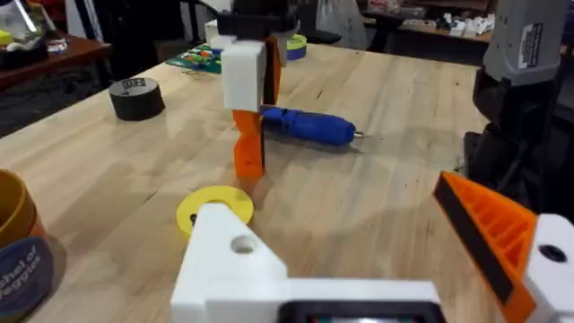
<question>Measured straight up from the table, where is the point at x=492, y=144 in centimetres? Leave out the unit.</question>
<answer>6.9</answer>
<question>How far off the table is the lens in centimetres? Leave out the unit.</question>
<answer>28.7</answer>
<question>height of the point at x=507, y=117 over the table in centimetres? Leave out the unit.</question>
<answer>11.1</answer>
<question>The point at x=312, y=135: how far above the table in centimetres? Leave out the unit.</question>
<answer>1.9</answer>
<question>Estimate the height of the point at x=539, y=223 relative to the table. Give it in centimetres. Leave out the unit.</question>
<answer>17.5</answer>
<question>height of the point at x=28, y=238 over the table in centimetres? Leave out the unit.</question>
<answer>7.3</answer>
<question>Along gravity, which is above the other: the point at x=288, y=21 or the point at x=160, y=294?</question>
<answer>point at x=288, y=21</answer>
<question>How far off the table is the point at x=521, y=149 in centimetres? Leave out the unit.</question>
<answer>7.9</answer>
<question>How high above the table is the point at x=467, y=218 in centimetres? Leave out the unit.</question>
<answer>16.5</answer>
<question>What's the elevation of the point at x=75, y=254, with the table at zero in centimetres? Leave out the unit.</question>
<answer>0.0</answer>
